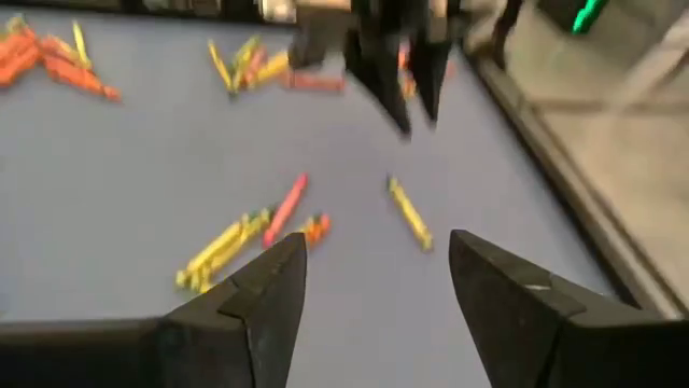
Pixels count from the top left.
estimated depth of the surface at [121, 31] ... 19in
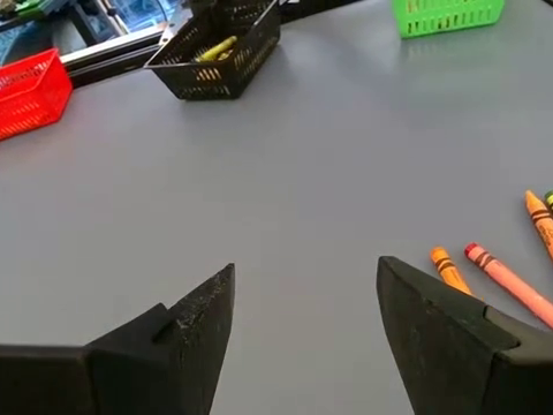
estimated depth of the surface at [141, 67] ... 21in
